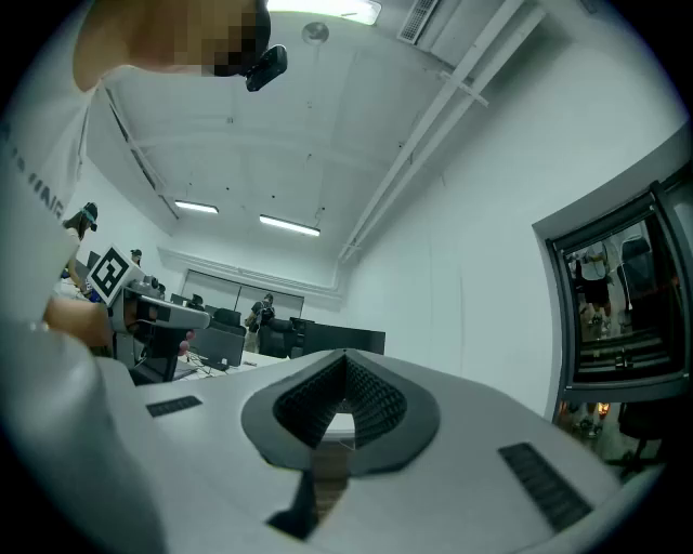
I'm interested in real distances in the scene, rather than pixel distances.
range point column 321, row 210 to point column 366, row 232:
1.18 meters
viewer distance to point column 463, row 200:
1.11 meters
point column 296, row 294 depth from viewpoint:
4.14 meters
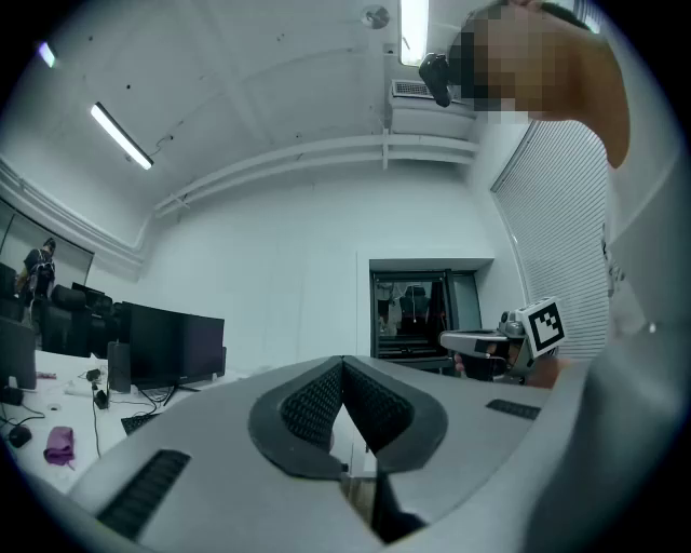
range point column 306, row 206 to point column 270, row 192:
0.63 meters
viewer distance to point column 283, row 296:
1.37 meters
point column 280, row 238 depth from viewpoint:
1.57 meters
